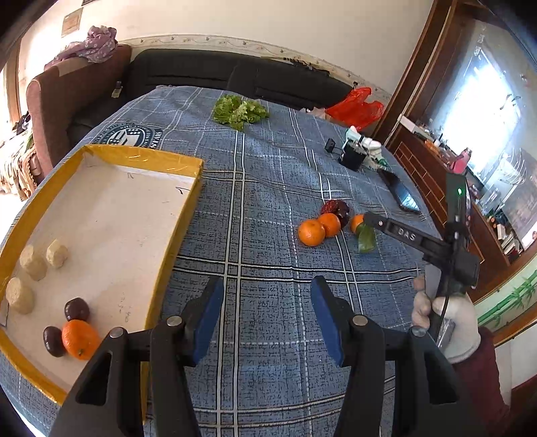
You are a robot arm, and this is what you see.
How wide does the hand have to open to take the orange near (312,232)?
3.5 cm
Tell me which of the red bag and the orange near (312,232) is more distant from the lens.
the red bag
